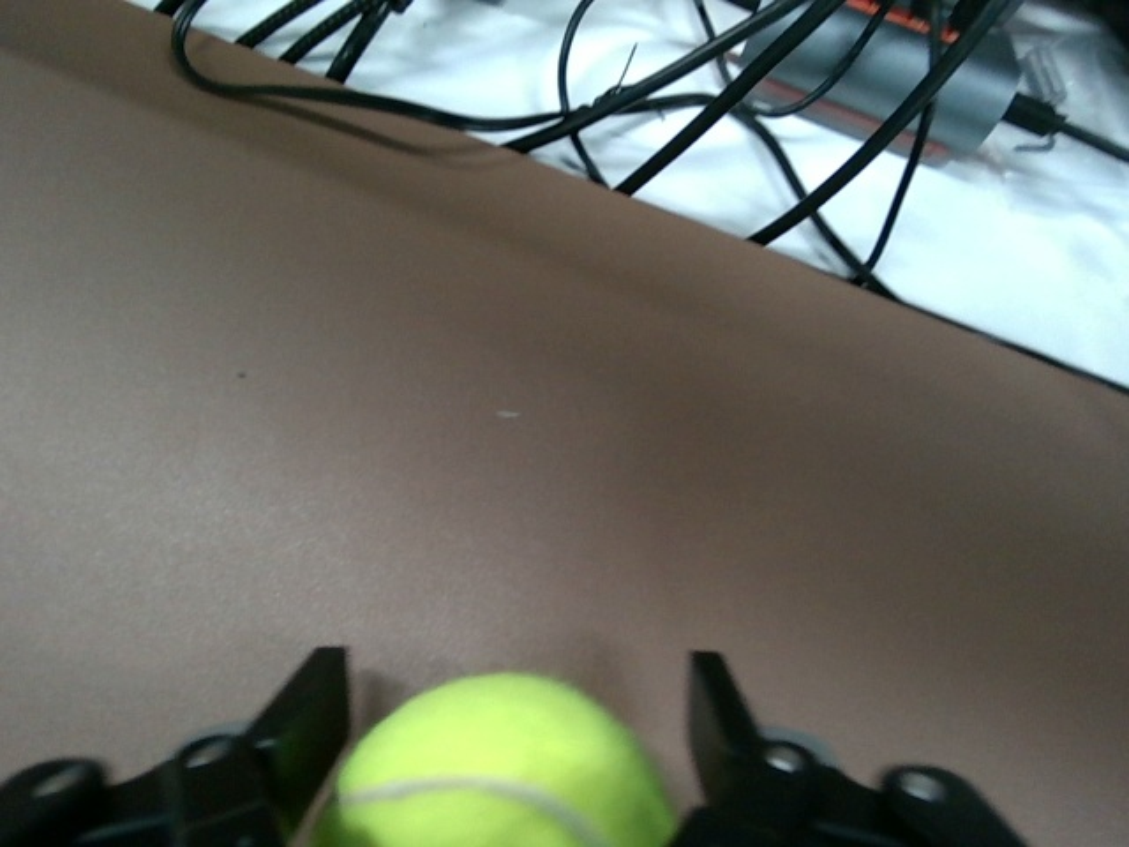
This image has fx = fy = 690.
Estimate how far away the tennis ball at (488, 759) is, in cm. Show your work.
True size: about 5.5 cm
Opposite edges: (348, 759), (646, 759)
Size in the image = 646 - 348 = 298 px
Depth = focal length * true size / size in the image = 690 * 5.5 / 298 = 12.7 cm
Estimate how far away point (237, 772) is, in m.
0.106
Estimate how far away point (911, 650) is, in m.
0.174
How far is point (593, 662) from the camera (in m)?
0.166
